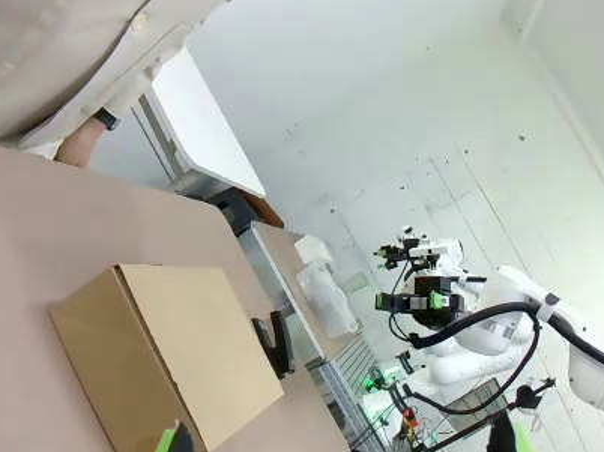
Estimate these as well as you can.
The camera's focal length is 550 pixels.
What distance is the surface at (583, 0) from the camera at? Answer: 224 cm
Give the pixel coordinates of any box. Answer: (164, 368)
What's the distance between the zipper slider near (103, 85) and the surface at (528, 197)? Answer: The camera can't see the zipper slider from here.
the depth at the surface at (406, 219)? Answer: 326 cm
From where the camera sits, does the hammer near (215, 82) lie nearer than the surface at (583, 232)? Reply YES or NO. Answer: I can't see the hammer here.
